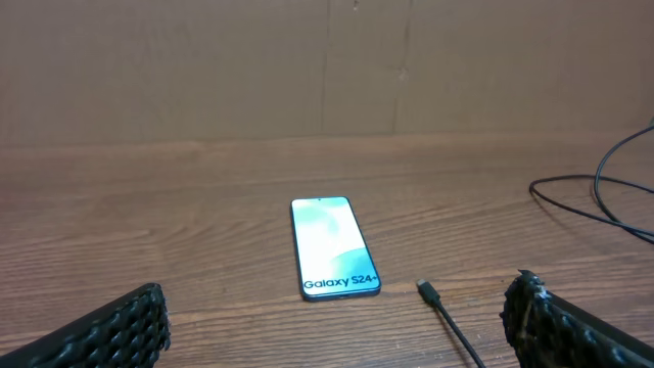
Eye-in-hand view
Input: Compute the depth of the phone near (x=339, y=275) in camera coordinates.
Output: That's 31.6 cm.
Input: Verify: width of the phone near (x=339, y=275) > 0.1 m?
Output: No
